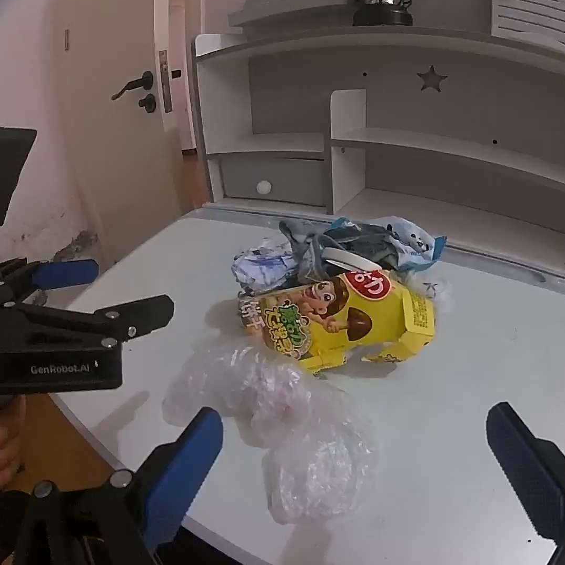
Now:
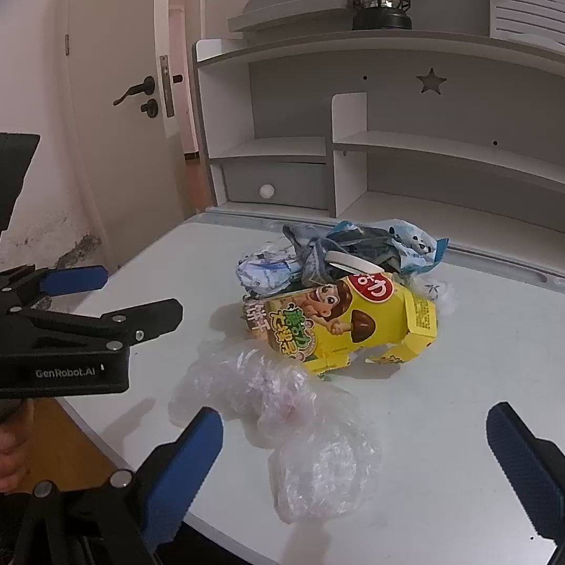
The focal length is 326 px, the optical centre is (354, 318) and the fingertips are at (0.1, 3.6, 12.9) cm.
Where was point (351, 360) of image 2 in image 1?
[347, 358]
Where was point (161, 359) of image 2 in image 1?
[156, 356]
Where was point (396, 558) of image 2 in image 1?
[389, 561]
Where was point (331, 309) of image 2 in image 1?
[327, 307]
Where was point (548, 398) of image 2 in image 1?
[547, 399]
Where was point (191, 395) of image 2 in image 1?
[186, 392]
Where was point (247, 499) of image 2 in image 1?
[242, 499]
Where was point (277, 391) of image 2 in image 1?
[271, 389]
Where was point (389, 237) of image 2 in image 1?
[387, 234]
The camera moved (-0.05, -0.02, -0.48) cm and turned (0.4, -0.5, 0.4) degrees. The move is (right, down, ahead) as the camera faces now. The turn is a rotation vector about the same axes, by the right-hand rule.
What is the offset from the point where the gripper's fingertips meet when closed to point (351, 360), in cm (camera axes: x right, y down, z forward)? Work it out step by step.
Same point in image 1: (347, 358)
Lens distortion: small
Without the rotation = (347, 358) rotated by (-0.4, 0.5, -0.4) degrees = (350, 360)
Shift in x = 350 - 351 = -1 px, too small to triangulate
Estimated depth ≈ 28.5 cm
Right of the camera = (x - centre x) * depth / focal length = (351 - 354) * 28.5 / 326 = -0.3 cm
Down from the camera = (y - centre y) * depth / focal length = (360 - 318) * 28.5 / 326 = 3.7 cm
Offset = (right, down, depth) - fingertips = (-0.3, 3.7, 28.5) - (0.1, 3.6, 12.9) = (-0.4, 0.1, 15.6) cm
Between the fingers? no
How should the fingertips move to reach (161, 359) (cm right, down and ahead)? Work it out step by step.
Same point in image 1: (156, 356)
Lens distortion: too large to triangulate
Estimated depth ≈ 28.9 cm
Right of the camera ≈ -19.7 cm
Down from the camera ≈ 4.2 cm
Offset = (right, down, depth) - fingertips = (-19.7, 4.2, 28.9) - (0.1, 3.6, 12.9) = (-19.8, 0.6, 16.0) cm
Between the fingers? no
